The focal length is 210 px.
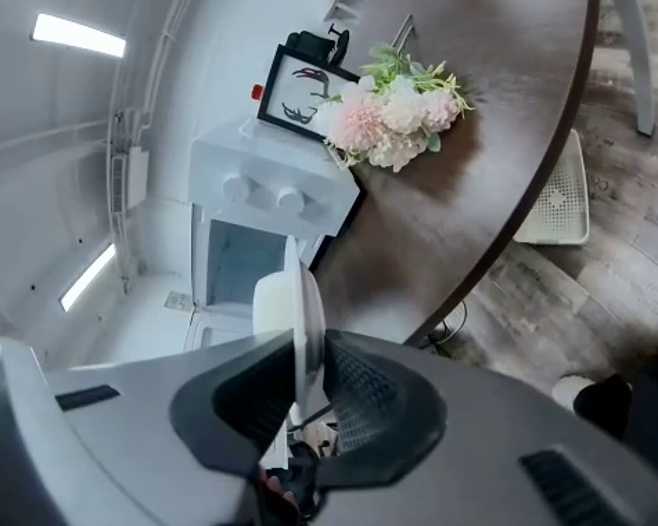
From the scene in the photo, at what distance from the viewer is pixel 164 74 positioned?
1794 mm

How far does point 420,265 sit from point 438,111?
15.0cm

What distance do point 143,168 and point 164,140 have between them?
60.7cm

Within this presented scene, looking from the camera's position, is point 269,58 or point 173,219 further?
point 173,219

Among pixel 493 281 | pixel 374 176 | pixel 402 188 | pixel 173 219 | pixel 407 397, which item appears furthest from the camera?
pixel 173 219

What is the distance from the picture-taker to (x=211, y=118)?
246.2 centimetres

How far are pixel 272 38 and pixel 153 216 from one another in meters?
3.764

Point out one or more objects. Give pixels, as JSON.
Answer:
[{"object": "white dish", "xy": [302, 305]}]

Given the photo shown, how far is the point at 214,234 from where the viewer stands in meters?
0.356

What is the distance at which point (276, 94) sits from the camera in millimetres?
317

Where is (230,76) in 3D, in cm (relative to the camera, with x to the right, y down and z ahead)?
(-143.3, -266.4, 213.5)

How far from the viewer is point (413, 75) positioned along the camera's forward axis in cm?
17.6

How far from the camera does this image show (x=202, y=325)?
47.0 cm

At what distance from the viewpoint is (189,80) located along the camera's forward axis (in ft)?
6.542

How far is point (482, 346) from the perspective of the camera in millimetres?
756

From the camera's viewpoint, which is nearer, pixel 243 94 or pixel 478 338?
pixel 478 338

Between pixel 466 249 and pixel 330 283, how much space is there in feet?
0.834

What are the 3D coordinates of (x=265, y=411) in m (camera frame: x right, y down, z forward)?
(-0.026, 0.065, 0.080)
